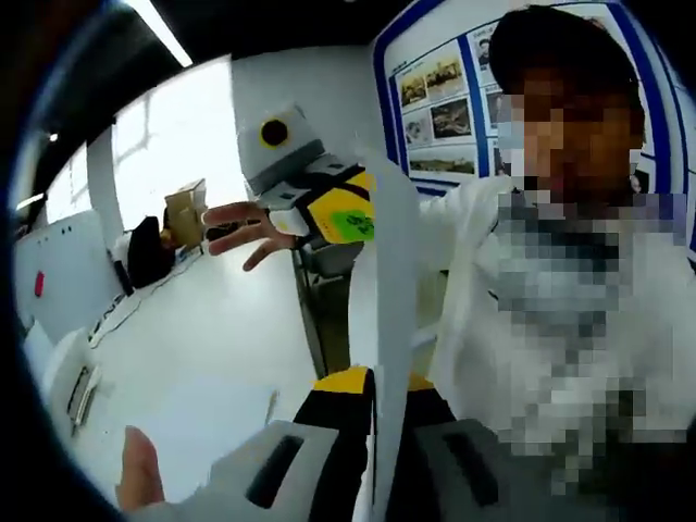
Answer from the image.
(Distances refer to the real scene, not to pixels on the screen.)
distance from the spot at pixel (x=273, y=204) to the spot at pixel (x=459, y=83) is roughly 1548 millimetres
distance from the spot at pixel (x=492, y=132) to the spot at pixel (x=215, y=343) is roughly 1531 millimetres
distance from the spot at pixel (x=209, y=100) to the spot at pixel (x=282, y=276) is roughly 2484 millimetres
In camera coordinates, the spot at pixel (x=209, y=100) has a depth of 1578 millimetres.
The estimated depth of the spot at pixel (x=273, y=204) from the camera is 157 millimetres.
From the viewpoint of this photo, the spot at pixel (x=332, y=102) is 2038 millimetres away.
